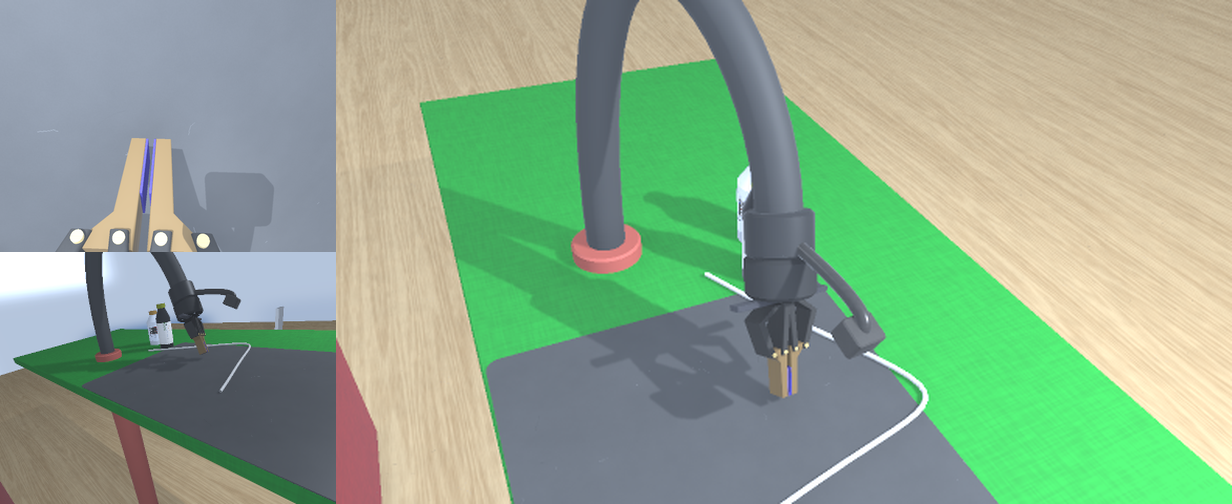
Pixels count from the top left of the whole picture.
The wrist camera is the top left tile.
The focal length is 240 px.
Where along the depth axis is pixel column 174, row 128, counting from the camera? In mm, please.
~142 millimetres
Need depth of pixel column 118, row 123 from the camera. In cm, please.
~13.2 centimetres
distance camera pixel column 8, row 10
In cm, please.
~9.9 centimetres
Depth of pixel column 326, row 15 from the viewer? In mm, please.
~135 millimetres
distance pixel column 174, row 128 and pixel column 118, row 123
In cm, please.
~3.4 centimetres
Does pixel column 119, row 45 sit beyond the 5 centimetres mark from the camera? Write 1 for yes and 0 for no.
1
